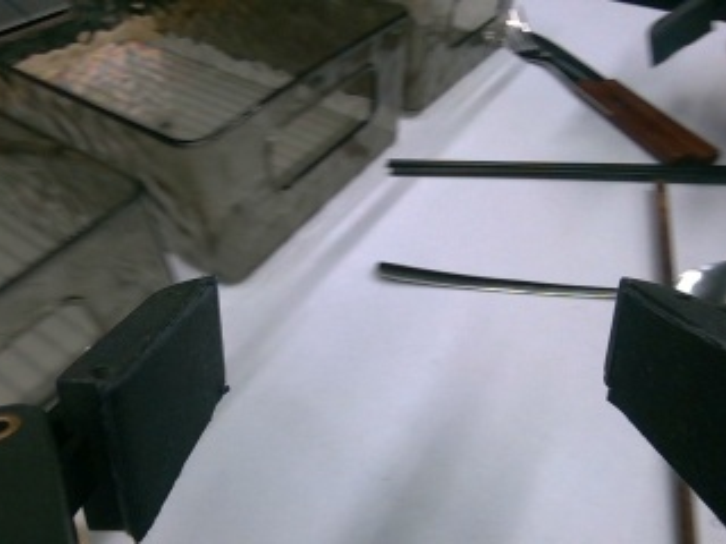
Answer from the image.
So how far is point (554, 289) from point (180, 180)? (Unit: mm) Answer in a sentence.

They're about 168mm apart.

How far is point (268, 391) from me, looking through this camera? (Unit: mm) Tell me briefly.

194mm from the camera.

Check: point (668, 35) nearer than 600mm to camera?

Yes.

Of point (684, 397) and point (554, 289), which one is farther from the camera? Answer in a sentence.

The farther one is point (554, 289).

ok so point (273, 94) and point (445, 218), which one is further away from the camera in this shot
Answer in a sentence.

The more distant is point (445, 218).

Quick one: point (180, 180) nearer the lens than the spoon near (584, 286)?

Yes.

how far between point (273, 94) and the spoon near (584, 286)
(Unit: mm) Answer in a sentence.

My estimate is 162mm.

